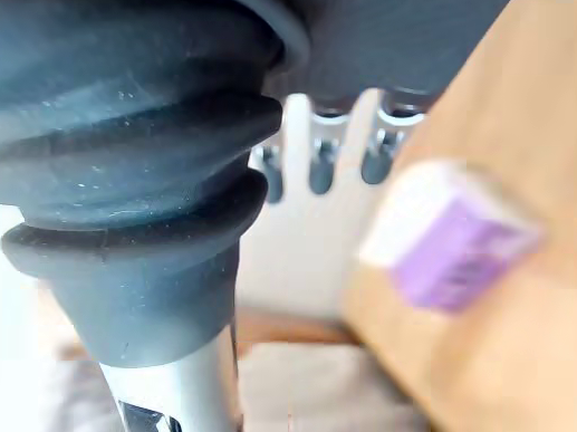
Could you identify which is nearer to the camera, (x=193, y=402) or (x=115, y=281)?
(x=115, y=281)

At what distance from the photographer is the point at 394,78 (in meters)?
0.093

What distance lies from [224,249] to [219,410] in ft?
0.201

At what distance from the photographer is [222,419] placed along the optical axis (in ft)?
0.350

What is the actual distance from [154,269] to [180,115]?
0.030 meters

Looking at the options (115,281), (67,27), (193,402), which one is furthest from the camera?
(193,402)

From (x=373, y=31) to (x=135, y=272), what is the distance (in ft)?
0.232

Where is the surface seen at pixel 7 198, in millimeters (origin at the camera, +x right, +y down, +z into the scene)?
(-50, -3, 59)

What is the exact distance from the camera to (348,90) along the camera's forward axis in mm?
98

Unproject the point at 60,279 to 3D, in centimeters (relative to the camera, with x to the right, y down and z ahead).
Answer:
(-4.4, 1.2, 6.4)

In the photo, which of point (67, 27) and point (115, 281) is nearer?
point (67, 27)

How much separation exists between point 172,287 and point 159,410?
0.138ft

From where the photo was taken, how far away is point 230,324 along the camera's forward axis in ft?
0.303

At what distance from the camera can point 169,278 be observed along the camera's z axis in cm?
6.7

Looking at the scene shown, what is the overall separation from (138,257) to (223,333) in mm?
37

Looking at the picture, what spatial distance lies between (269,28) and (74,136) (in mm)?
38

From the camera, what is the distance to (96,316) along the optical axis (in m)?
0.072

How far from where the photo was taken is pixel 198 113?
55 mm

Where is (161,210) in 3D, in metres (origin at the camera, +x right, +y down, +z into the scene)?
(-0.023, -0.001, 0.062)

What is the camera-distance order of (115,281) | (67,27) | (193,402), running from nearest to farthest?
(67,27)
(115,281)
(193,402)

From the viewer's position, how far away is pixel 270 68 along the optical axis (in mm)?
77

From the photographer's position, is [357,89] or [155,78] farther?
[357,89]

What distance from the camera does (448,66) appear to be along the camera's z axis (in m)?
0.089
